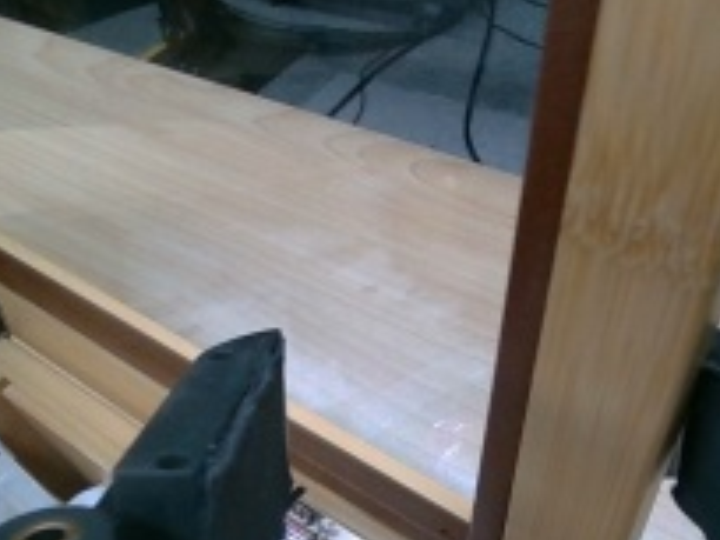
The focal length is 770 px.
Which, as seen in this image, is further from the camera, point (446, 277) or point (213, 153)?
point (213, 153)

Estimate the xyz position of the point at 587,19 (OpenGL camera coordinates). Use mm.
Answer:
(19, 21, -63)

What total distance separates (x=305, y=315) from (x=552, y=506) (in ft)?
0.654

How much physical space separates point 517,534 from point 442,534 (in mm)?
20

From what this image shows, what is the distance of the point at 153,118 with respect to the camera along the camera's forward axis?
1.332 ft

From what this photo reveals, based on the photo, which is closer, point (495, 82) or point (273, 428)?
point (273, 428)

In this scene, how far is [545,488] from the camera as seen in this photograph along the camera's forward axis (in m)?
0.096

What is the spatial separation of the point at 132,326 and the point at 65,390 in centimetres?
2.8

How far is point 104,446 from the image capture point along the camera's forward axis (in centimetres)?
17.6

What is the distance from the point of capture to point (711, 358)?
82 mm

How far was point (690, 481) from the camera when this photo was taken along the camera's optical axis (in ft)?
0.284

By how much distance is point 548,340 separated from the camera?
0.080m

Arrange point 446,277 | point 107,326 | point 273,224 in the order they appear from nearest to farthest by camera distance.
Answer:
point 107,326
point 446,277
point 273,224

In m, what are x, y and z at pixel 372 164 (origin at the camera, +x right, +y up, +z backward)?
(0.006, 0.047, -0.353)

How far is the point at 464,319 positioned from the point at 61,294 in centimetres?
14.4

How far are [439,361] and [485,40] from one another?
58.33 inches

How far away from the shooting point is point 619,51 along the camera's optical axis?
0.206 ft

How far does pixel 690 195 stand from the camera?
65mm

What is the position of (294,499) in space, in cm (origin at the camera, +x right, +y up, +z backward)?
(-1.3, -4.5, -15.0)

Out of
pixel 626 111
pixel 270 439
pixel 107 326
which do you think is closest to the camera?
pixel 626 111

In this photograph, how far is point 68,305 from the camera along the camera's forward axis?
189 millimetres

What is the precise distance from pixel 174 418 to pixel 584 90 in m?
0.051

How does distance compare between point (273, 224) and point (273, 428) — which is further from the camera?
point (273, 224)
